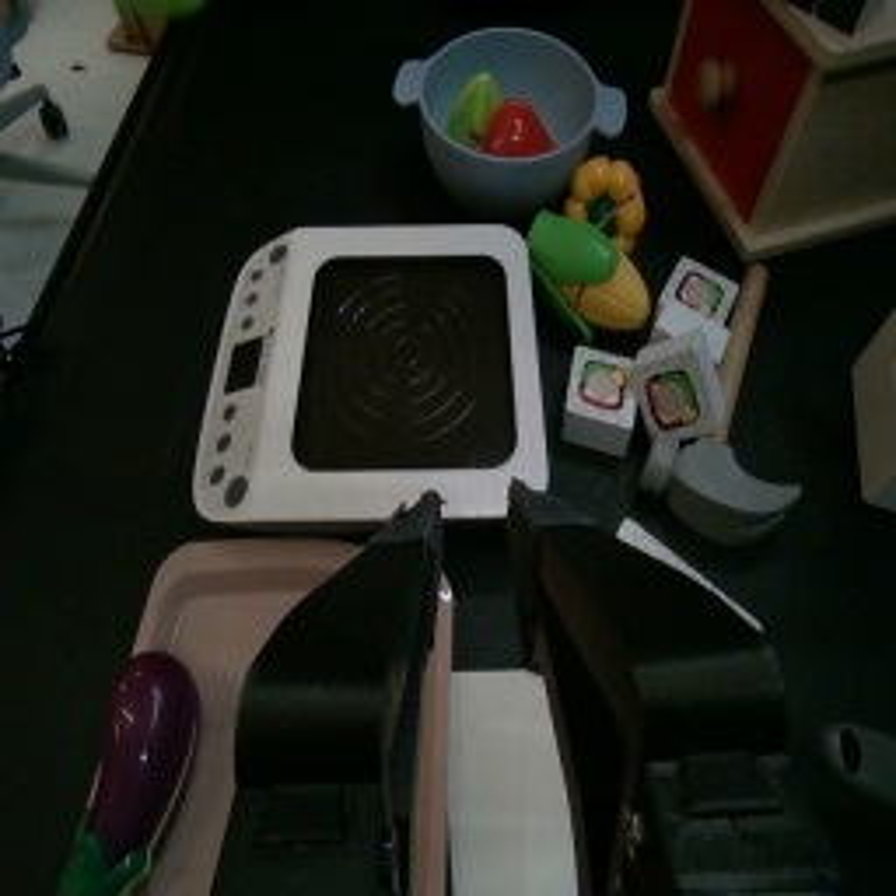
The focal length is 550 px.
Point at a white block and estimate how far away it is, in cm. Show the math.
Pixel: (603, 407)
Opposite edges: (569, 396), (635, 406)
Apparent size = √((635 − 569)² + (406 − 396)²) = 67 px
Physical size ≈ 3.5 cm
Distance = focal length × physical size ÷ apparent size = 550 × 3.5 ÷ 67 = 28.7 cm
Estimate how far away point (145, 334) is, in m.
0.364
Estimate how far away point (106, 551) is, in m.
0.293
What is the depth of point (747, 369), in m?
0.341
